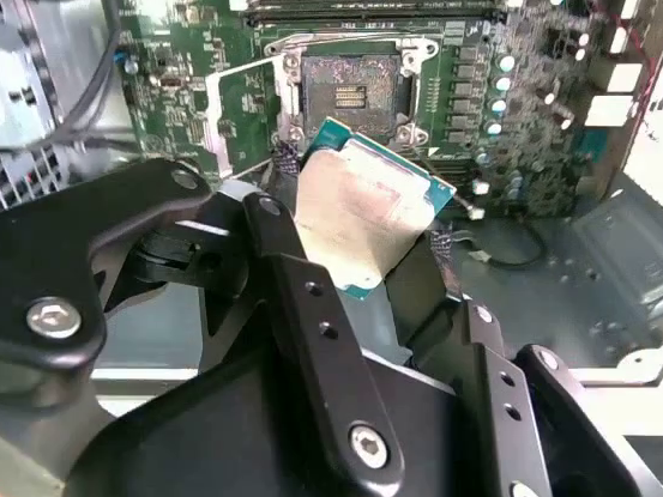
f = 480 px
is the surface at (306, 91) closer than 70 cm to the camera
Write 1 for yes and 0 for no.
1
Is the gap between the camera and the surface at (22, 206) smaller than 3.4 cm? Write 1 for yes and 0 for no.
0
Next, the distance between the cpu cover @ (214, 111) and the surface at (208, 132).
Roughly 1.5 cm
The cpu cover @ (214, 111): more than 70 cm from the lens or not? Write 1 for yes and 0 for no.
0
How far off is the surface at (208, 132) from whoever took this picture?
Roughly 31.2 cm
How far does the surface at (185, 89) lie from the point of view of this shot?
Roughly 29.6 cm
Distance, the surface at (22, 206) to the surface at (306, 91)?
Roughly 23.9 cm
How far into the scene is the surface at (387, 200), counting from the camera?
Roughly 14.1 cm
